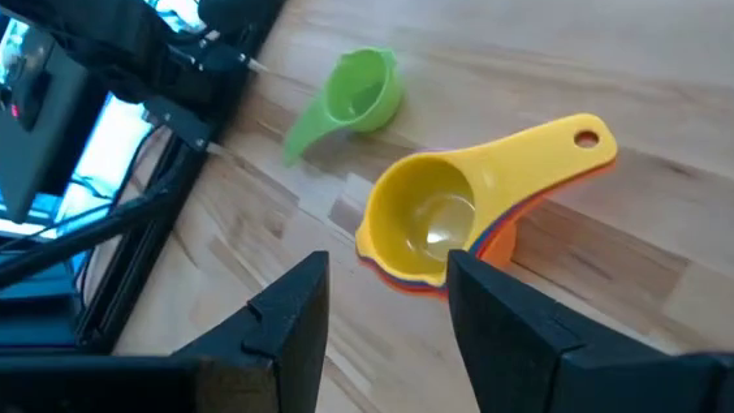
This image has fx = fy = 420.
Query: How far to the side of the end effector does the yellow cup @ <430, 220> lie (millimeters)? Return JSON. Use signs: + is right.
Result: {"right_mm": 37}
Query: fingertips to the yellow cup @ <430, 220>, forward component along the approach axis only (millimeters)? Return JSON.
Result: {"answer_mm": 146}
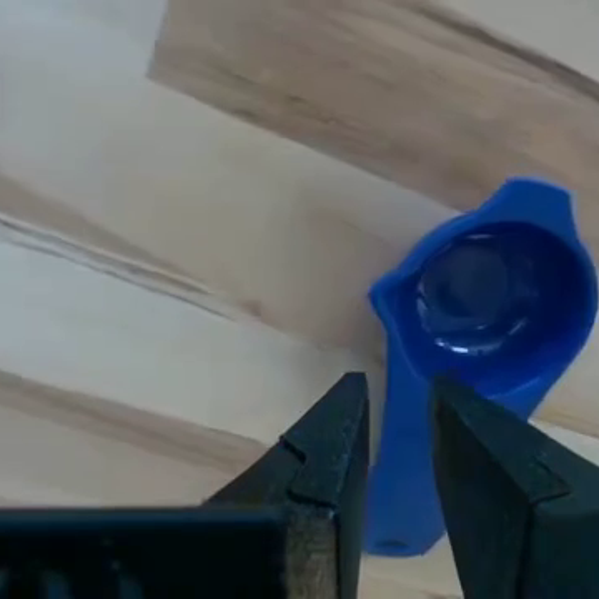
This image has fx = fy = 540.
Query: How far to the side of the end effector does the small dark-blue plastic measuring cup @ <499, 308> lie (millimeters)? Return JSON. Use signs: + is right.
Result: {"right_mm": 32}
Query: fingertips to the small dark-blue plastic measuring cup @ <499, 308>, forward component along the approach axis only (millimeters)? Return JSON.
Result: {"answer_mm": 49}
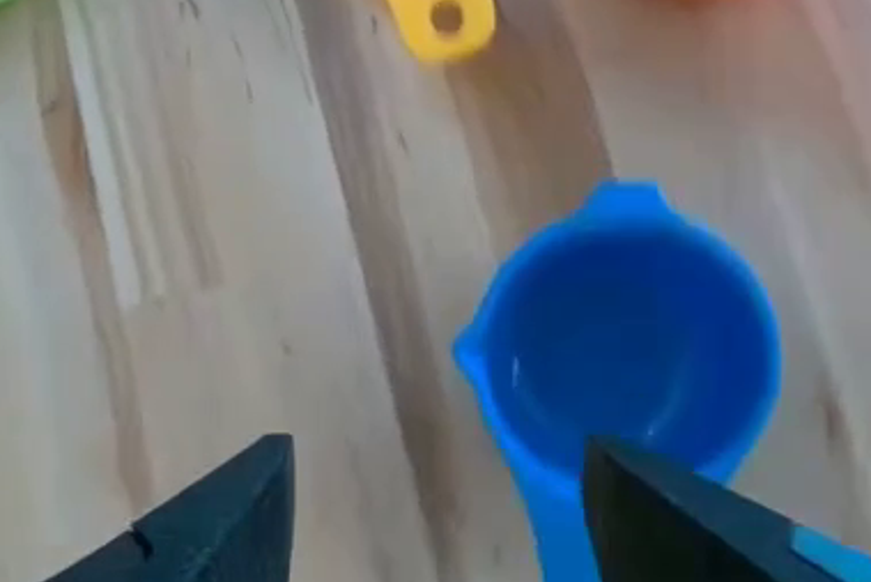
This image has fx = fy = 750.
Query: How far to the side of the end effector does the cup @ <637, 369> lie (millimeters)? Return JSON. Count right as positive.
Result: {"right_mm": 69}
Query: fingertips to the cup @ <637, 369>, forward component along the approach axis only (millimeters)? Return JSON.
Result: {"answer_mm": 117}
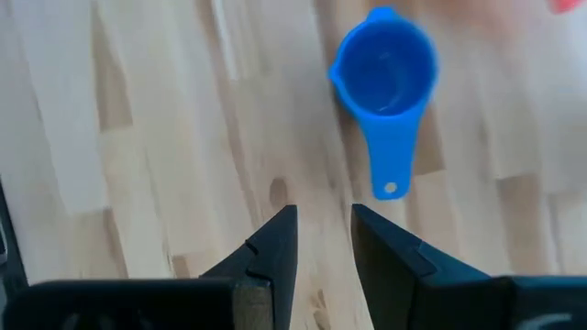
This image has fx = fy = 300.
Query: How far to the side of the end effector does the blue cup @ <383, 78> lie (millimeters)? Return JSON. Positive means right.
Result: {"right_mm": 63}
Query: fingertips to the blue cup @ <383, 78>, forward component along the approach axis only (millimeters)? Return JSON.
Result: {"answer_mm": 178}
